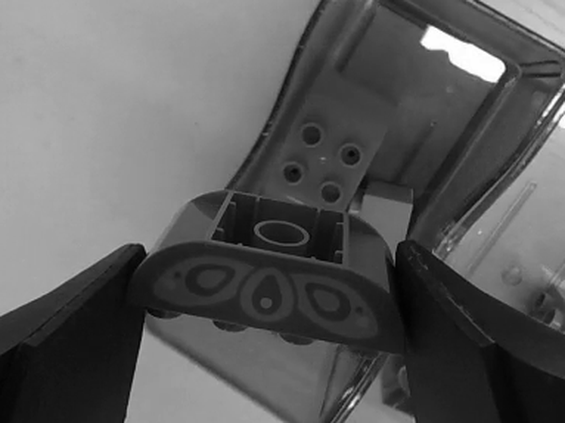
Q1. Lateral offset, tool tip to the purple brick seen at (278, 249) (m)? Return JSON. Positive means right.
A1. {"right_m": 0.002}

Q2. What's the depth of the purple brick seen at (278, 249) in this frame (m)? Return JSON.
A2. {"result_m": 0.131}

